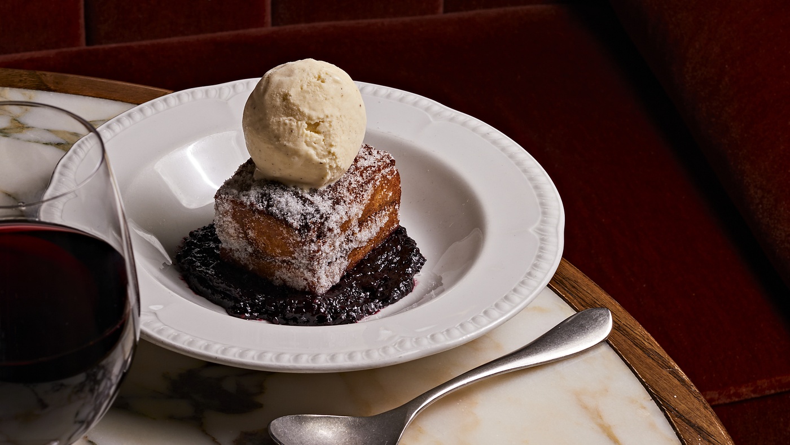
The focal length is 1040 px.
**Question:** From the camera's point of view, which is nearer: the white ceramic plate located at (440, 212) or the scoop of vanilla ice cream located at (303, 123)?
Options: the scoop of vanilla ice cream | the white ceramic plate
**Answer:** the scoop of vanilla ice cream

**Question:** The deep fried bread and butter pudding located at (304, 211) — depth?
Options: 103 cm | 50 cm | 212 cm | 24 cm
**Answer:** 50 cm

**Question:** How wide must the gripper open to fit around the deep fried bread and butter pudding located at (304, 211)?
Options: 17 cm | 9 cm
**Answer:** 9 cm

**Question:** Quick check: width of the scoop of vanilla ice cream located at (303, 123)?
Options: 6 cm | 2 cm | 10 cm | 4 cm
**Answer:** 6 cm

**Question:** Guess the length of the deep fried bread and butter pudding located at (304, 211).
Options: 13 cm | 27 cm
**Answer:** 13 cm

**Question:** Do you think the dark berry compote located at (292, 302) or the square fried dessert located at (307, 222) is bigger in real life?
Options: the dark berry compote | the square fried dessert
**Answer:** the dark berry compote

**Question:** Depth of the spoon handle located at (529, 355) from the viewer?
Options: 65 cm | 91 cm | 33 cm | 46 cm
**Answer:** 46 cm

